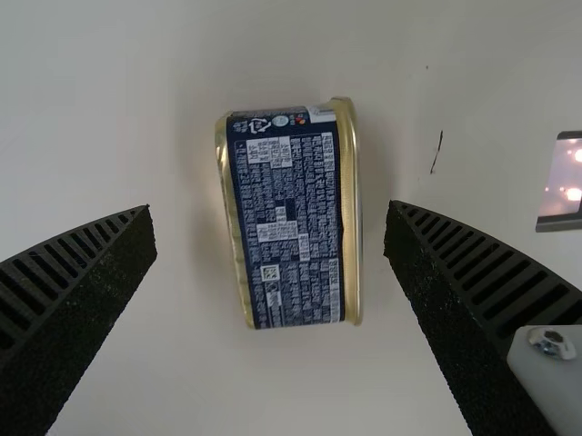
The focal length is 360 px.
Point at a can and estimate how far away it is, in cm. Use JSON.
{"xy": [287, 161], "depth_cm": 12.5}
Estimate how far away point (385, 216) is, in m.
0.202
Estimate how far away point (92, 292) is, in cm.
8.8
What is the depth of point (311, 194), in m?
0.129
